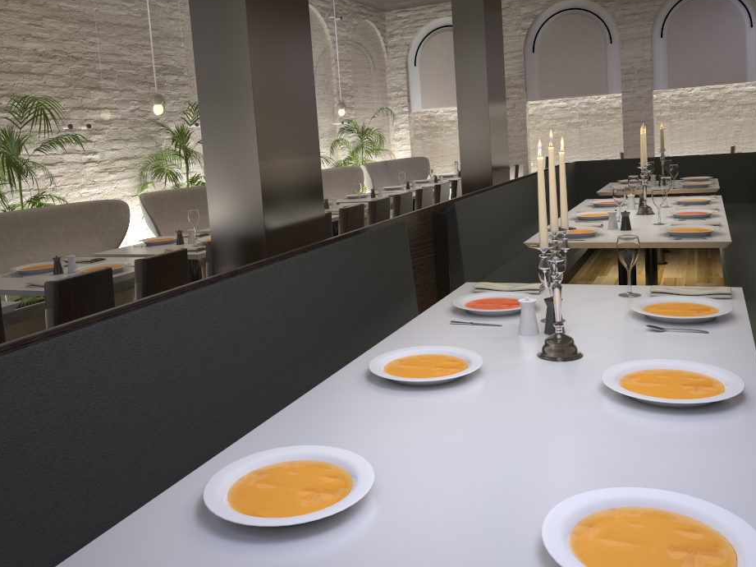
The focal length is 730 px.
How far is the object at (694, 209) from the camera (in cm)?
521.0
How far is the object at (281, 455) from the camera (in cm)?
137.3
